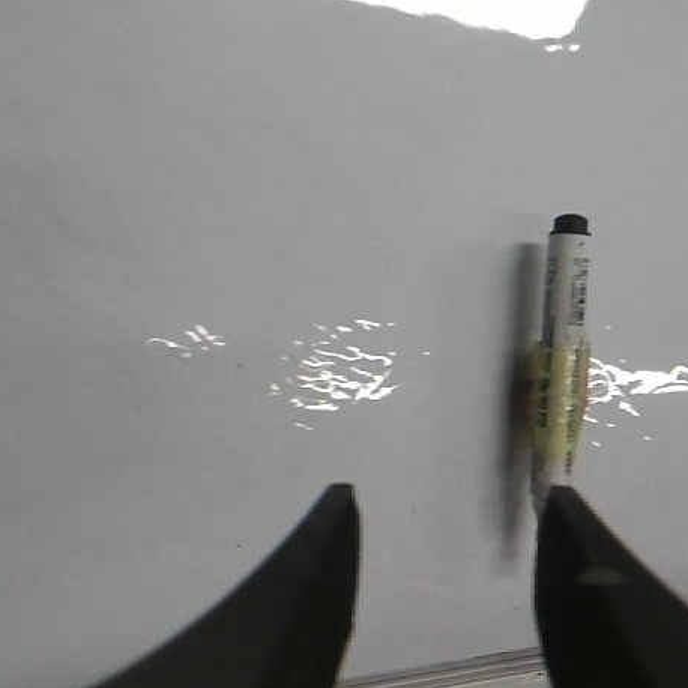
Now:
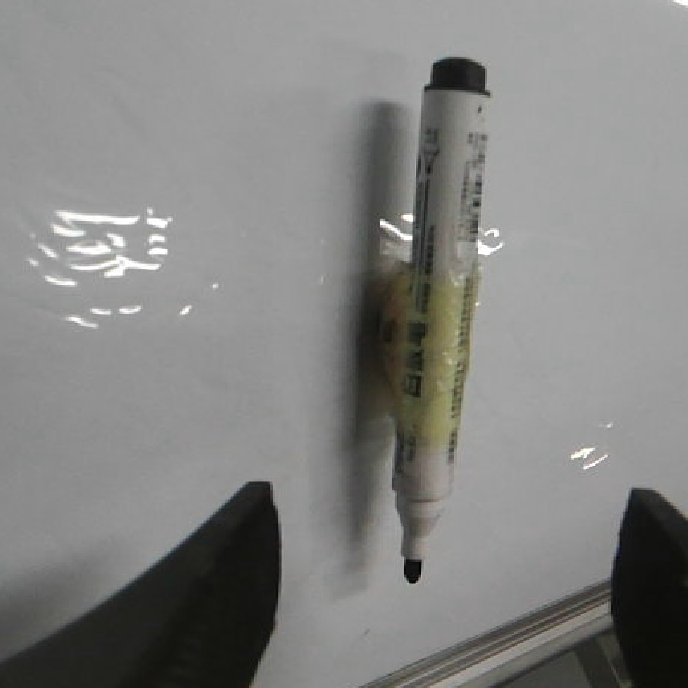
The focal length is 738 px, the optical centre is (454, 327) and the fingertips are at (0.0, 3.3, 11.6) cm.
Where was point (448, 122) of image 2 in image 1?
[562, 252]
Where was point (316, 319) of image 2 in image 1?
[480, 381]
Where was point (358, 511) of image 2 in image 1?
[510, 514]
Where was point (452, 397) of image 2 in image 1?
[568, 428]
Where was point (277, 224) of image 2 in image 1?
[458, 319]
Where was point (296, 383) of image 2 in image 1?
[468, 421]
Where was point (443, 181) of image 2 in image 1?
[559, 288]
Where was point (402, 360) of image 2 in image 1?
[535, 404]
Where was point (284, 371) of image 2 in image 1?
[460, 412]
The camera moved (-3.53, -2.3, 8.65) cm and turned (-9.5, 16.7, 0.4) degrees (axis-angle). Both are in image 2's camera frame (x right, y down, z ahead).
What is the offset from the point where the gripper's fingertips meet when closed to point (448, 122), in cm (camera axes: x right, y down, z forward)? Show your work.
In image 1: (562, 252)
Lens distortion: small
Without the rotation = (562, 252) rotated by (9.5, -16.7, -0.4) degrees = (344, 124)
Disparity in x = 344 − 448 = -104 px
Pixels from centre = 344 − 454 = -110 px
Depth = (focal length × move right − pixels from centre × move ahead) / disparity = (738 × (-3.53) − (-110) × 8.65) / (-104) = (-2605.14 − (-951.5)) / (-104) = -1653.64 / (-104) = 15.9 cm
Right of the camera = (x − centre x) × depth / focal length = (448 − 454) × 15.9 / 738 = -0.1 cm
Down from the camera = (y − centre y) × depth / focal length = (122 − 327) × 15.9 / 738 = -4.4 cm
From the fingertips = (right, down, depth) − fingertips = (-0.1, -4.4, 15.9) − (0.0, 3.3, 11.6) = (-0.1, -7.7, 4.3) cm
Between the fingers? no
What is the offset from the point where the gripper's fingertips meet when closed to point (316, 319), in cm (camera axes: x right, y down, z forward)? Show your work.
In image 1: (480, 381)
Lens distortion: small
Without the rotation = (480, 381) rotated by (9.5, -16.7, -0.4) degrees = (260, 258)
Disparity in y = 258 − 319 = -61 px
Pixels from centre = 258 − 327 = -69 px
Depth = (focal length × move down − pixels from centre × move ahead) / disparity = (738 × (-2.3) − (-69) × 8.65) / (-61) = (-1697.4 − (-596.85)) / (-61) = -1100.55 / (-61) = 18.0 cm
Right of the camera = (x − centre x) × depth / focal length = (316 − 454) × 18.0 / 738 = -3.4 cm
Down from the camera = (y − centre y) × depth / focal length = (319 − 327) × 18.0 / 738 = -0.2 cm
From the fingertips = (right, down, depth) − fingertips = (-3.4, -0.2, 18.0) − (0.0, 3.3, 11.6) = (-3.4, -3.5, 6.4) cm
Between the fingers? no
